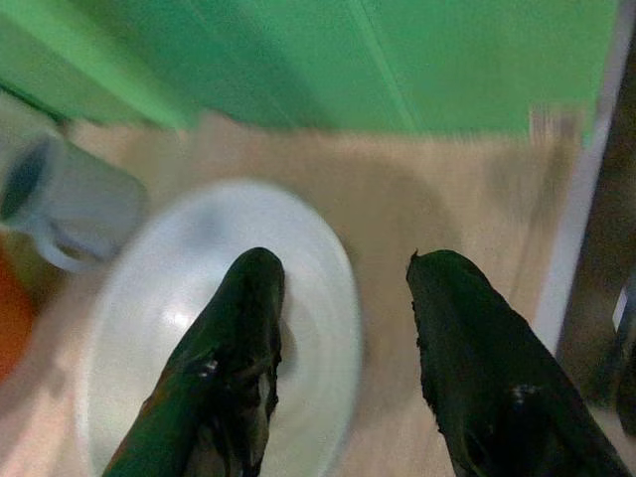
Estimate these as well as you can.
Measured from the camera, the spot at (x=79, y=175) is 11.8 in away.
The additional distance from the camera to the spot at (x=137, y=161), beyond the spot at (x=329, y=54), is 6.8 in.
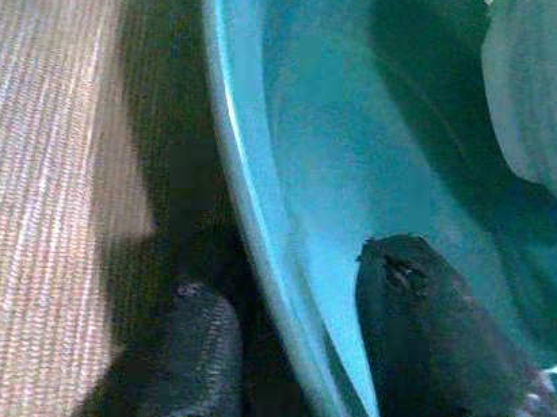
Measured from the camera, the spot at (x=522, y=234) is 7.6 in away.
The additional distance from the camera to the spot at (x=515, y=266), beyond the spot at (x=325, y=23), is 1.6 in.
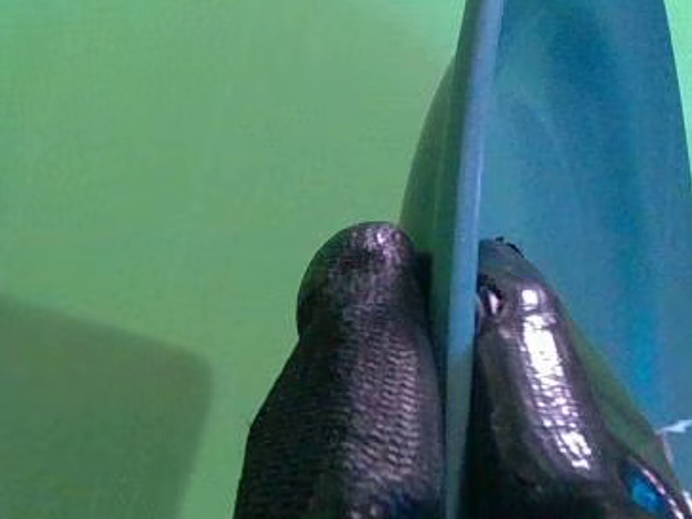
Measured from the camera, the spot at (x=532, y=111) is 7.0 in away.
